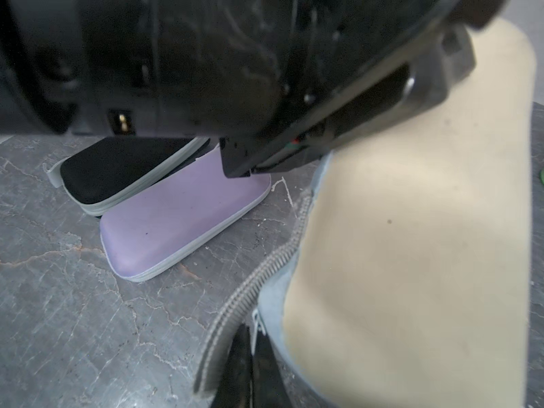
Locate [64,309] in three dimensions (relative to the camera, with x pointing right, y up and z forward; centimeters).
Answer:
(-19.1, -9.1, 19.4)

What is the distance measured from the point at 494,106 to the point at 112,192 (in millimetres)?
278

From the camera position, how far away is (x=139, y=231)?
0.647 feet

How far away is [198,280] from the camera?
0.717 ft

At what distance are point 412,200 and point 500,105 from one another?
0.168 ft

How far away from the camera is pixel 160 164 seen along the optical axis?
0.802 ft

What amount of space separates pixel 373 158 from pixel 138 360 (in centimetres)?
22.4

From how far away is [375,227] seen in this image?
0.256ft

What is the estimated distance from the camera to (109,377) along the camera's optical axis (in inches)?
6.85

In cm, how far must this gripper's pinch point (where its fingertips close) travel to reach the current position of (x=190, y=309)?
13.6

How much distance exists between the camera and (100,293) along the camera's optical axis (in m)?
0.204

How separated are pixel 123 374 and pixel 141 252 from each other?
0.299 feet

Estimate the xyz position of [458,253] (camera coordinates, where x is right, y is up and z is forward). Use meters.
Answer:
(0.059, -0.015, 0.079)

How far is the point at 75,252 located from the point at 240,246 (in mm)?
170

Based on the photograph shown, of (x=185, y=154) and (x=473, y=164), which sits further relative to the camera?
(x=185, y=154)

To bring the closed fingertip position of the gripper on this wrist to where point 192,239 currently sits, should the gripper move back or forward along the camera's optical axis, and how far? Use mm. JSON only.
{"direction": "forward", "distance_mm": 114}

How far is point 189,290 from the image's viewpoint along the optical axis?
21.3cm

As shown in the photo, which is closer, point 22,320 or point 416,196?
point 416,196

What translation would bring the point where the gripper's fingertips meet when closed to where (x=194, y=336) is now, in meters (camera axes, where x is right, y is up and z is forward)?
(-0.061, -0.057, 0.099)

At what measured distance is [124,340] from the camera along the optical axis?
0.188 metres

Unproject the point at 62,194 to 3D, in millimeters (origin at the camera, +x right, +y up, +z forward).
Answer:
(-252, 10, 253)

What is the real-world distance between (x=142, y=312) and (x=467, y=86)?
0.257 meters

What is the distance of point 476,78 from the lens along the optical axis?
0.092m

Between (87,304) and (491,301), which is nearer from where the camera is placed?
(491,301)

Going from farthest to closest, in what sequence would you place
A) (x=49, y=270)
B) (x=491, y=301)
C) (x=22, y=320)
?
(x=49, y=270), (x=22, y=320), (x=491, y=301)

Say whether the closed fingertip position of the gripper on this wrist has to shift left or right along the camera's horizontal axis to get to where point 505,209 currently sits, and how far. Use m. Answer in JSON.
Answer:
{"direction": "right", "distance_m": 0.084}

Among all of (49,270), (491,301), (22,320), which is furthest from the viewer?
(49,270)
